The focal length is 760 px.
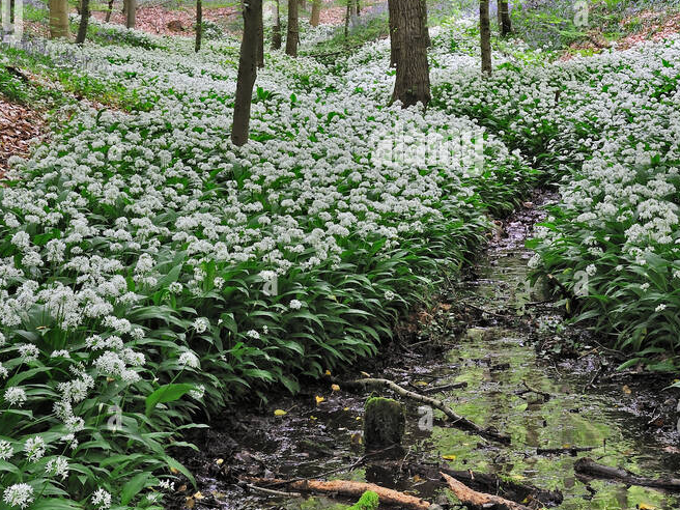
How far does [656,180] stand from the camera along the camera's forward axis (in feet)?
25.8

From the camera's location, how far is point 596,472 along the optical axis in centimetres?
467

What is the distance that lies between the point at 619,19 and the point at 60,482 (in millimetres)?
21309

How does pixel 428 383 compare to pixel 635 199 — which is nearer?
pixel 428 383

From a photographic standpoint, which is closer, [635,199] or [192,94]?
[635,199]

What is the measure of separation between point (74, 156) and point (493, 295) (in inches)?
195

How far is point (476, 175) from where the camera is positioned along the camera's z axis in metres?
11.1

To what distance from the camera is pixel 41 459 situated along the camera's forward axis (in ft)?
13.4

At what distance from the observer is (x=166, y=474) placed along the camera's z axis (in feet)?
15.4

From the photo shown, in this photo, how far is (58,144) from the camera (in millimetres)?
9700

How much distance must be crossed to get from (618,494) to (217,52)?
23529mm

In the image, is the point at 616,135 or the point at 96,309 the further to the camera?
the point at 616,135

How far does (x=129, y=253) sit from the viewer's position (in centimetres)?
688

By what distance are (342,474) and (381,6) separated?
37.8 meters

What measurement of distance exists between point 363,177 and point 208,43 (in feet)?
70.1

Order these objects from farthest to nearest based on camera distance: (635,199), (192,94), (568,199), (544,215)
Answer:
(192,94)
(544,215)
(568,199)
(635,199)

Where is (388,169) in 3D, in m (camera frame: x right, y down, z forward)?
(0.66, -1.15, 10.04)

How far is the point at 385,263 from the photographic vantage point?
7.64 metres

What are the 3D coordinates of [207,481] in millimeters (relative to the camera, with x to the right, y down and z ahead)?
(-793, 1384, 4919)

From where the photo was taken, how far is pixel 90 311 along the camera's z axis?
497 cm

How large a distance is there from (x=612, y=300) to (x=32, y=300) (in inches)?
190

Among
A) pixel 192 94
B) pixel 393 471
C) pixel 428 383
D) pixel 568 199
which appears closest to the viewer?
pixel 393 471

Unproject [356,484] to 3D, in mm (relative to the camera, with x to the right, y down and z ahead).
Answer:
(113, 1360, 4652)
